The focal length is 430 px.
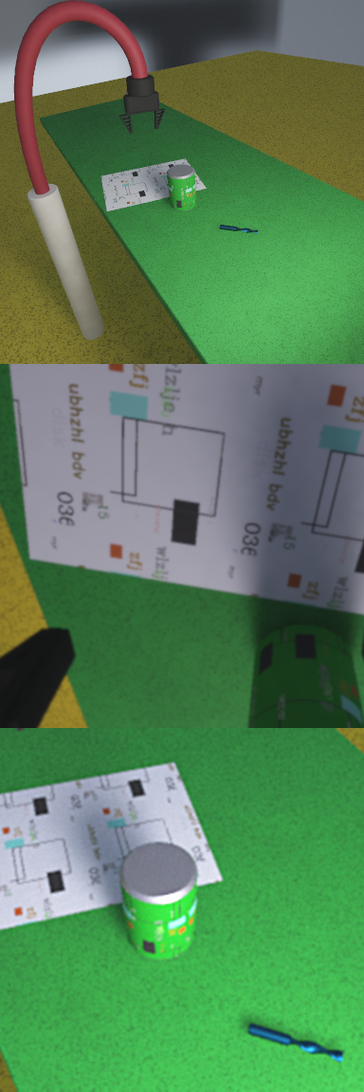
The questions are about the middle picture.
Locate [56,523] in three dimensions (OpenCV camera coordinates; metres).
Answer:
(-0.084, -0.016, 0.309)

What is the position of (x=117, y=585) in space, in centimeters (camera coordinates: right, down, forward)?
(-4.5, 2.8, 32.4)

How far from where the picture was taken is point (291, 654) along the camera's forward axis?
278mm

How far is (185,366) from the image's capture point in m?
0.24

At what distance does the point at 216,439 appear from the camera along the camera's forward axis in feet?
0.83

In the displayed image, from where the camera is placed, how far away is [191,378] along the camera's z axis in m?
0.24

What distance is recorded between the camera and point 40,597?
345mm

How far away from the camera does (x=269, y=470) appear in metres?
0.26

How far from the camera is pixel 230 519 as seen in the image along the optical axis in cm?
27.8

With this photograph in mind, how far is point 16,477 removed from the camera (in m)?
0.30

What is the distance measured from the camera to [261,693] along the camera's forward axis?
268 millimetres
